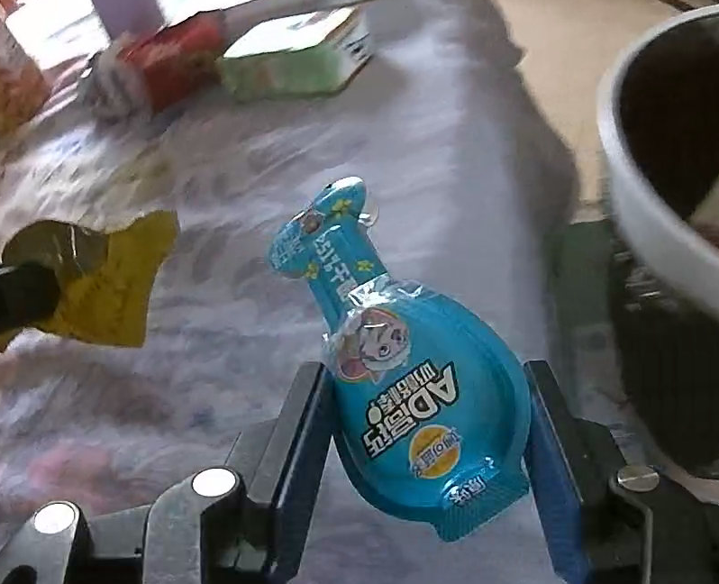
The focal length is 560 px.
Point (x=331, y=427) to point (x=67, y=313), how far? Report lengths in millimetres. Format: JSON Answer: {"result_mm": 101}
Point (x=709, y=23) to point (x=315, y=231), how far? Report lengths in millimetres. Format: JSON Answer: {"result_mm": 218}
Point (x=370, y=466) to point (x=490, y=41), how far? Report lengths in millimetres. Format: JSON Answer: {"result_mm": 274}
